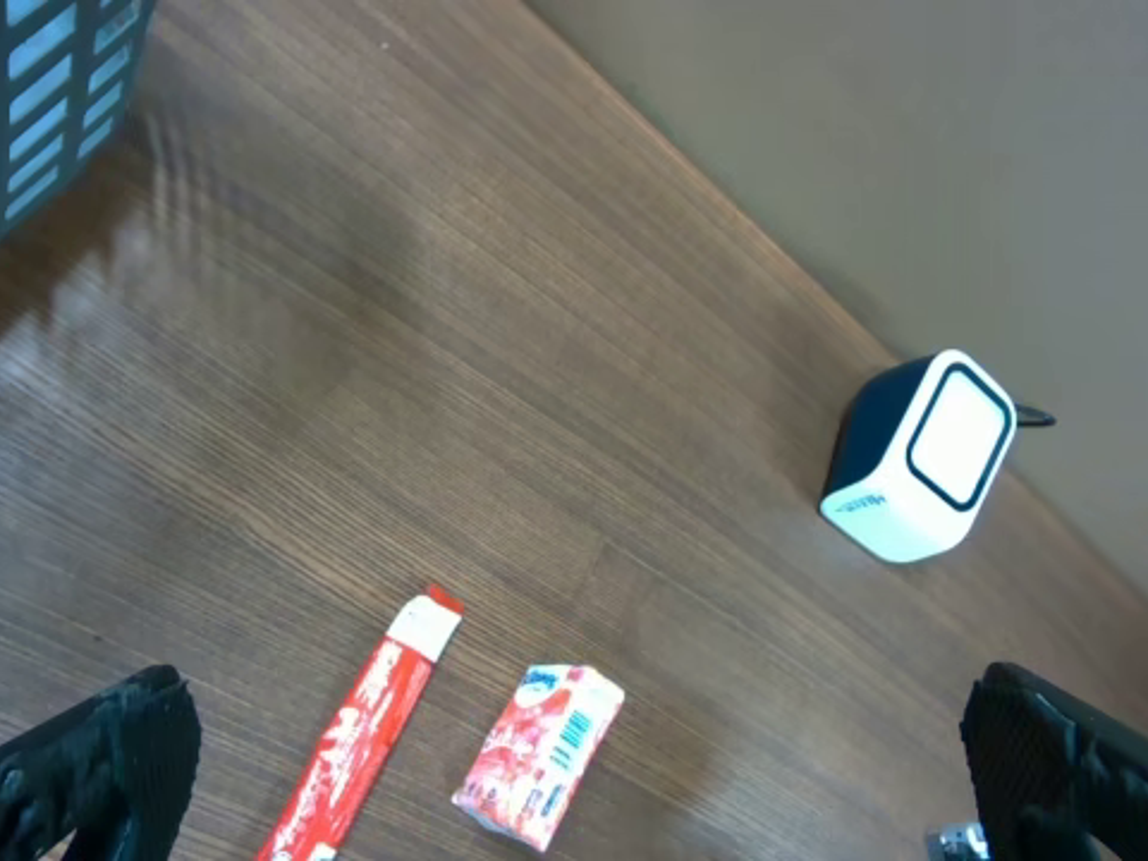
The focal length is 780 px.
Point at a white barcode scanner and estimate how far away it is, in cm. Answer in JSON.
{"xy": [926, 434], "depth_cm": 49.1}
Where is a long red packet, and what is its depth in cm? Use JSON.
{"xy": [369, 721], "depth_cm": 33.2}
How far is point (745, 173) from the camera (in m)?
0.547
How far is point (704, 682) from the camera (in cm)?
43.9
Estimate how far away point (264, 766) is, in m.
0.314
